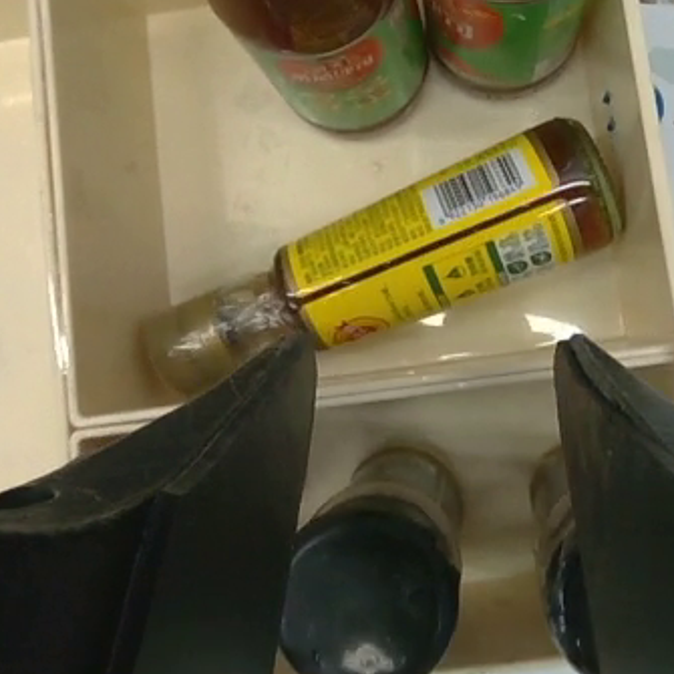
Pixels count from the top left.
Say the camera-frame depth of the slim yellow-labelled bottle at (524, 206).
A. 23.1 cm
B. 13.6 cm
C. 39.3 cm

A. 23.1 cm

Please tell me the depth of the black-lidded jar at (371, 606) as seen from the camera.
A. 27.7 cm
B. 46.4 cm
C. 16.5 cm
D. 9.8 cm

C. 16.5 cm

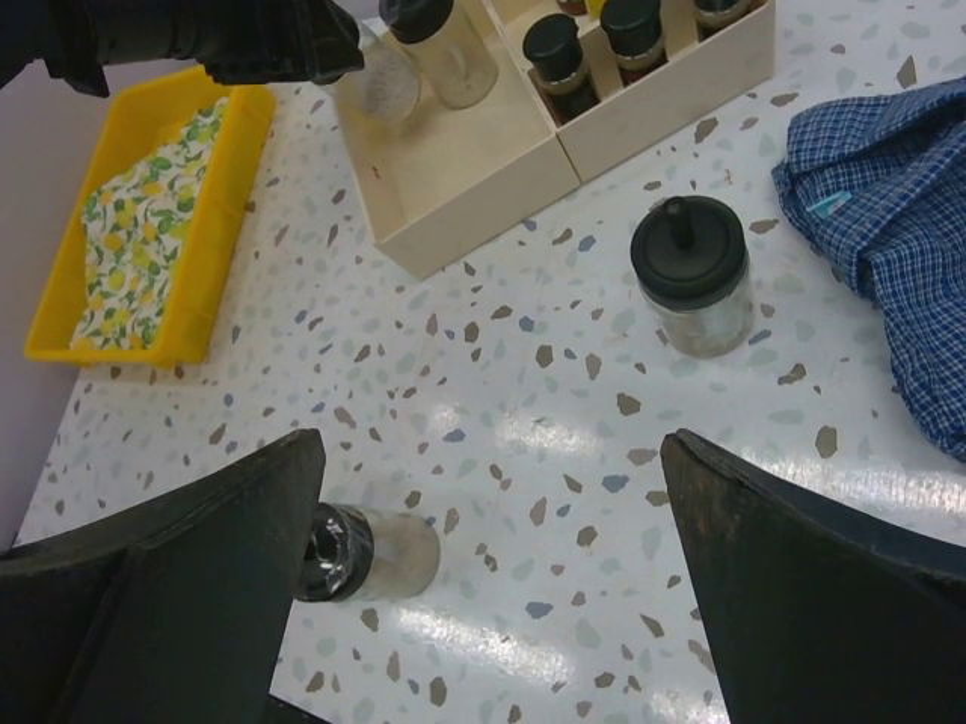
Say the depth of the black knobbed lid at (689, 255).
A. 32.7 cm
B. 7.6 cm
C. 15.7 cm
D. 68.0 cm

A. 32.7 cm

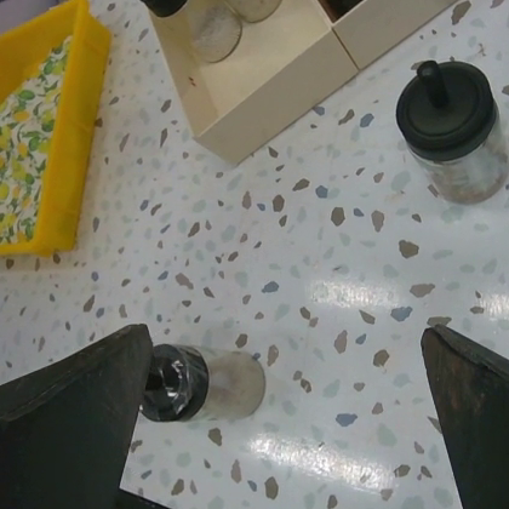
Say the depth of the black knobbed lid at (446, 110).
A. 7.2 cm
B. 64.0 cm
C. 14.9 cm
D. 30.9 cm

D. 30.9 cm

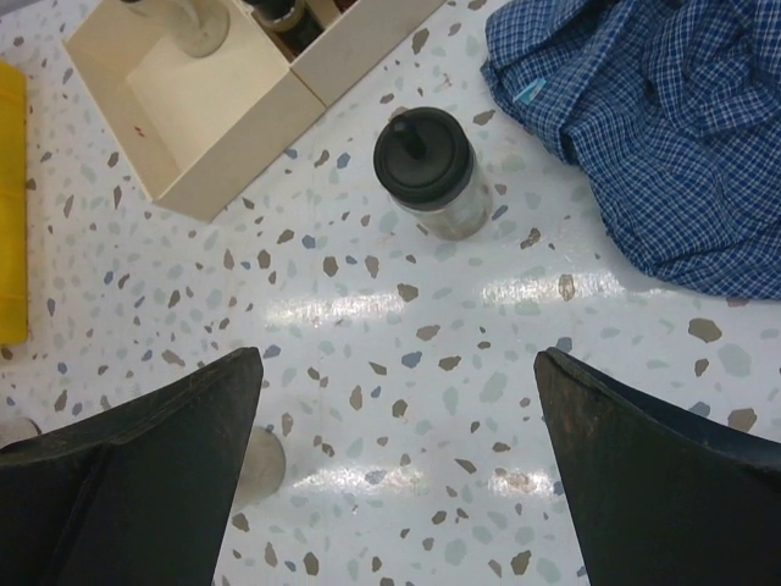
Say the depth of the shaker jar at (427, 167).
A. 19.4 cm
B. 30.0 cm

B. 30.0 cm

